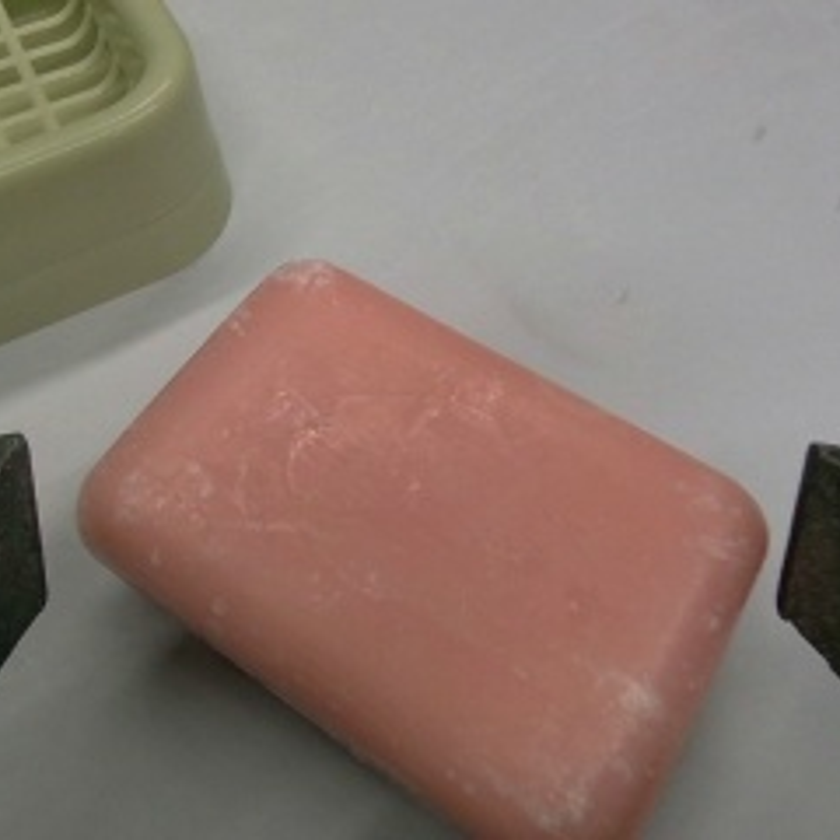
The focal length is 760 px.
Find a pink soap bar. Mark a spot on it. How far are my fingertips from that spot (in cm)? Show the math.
Where the fingertips would meet: pixel (397, 471), depth ≈ 11.4 cm
Pink soap bar: pixel (449, 551), depth ≈ 8.7 cm
Ahead = object depth - fingertip depth = 8.7 - 11.4 = -2.7 cm
Right of the fingertips ≈ 0.4 cm
Down from the fingertips ≈ 0.8 cm
Distance = sqrt(ahead^2 + right^2 + down^2) = sqrt((-2.7)^2 + 0.4^2 + 0.8^2) = 2.8 cm
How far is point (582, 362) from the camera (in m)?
0.133
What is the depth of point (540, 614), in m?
0.084
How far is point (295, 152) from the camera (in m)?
0.159
